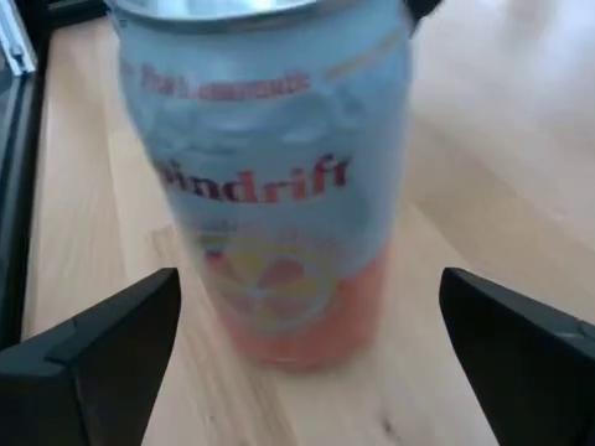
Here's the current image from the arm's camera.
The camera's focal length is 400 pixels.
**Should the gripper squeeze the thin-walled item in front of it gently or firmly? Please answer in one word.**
Gently

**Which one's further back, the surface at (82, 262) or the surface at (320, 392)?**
The surface at (82, 262).

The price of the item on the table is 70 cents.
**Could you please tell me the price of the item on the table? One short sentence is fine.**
The price of the item is 70 cents.

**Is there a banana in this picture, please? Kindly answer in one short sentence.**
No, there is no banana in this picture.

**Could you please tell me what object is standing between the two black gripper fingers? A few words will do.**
A drink can

